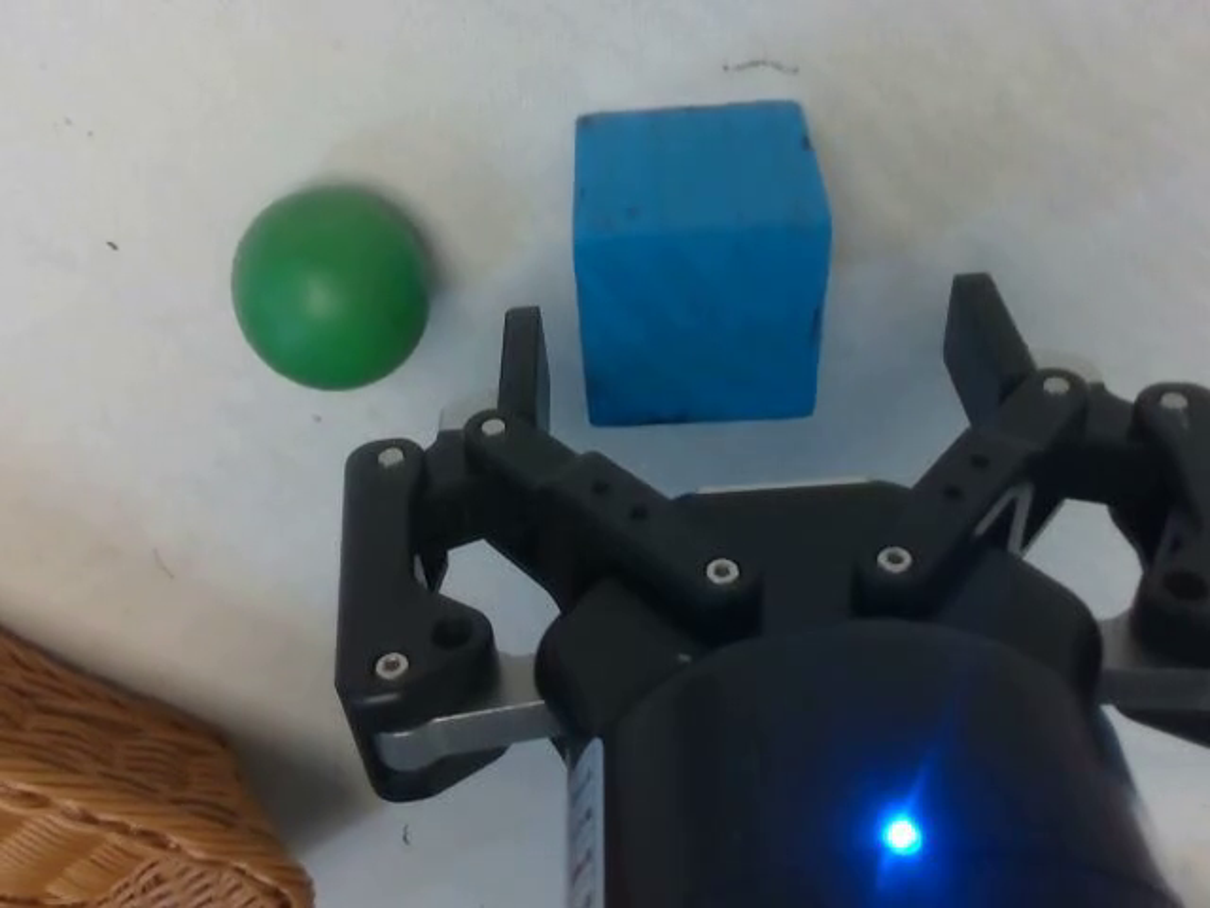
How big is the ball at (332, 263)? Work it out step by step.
Actual size ≈ 4.4 cm
Edge pixels: (332, 186), (332, 390)
Size in pixels = 390 − 186 = 204 px
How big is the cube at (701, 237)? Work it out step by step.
Actual size ≈ 6.8 cm
Edge pixels: (696, 107), (710, 421)
Size in pixels = √((710 − 696)² + (421 − 107)²) = 314 px
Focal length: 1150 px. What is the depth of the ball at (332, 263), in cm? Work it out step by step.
Depth = focal length × actual size / size in pixels = 1150 × 4.4 / 204 = 24.8 cm
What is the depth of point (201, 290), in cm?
28.4
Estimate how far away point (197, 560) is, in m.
0.352
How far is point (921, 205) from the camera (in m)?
0.269
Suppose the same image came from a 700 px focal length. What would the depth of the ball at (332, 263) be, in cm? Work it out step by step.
Depth = focal length × actual size / size in pixels = 700 × 4.4 / 204 = 15.1 cm
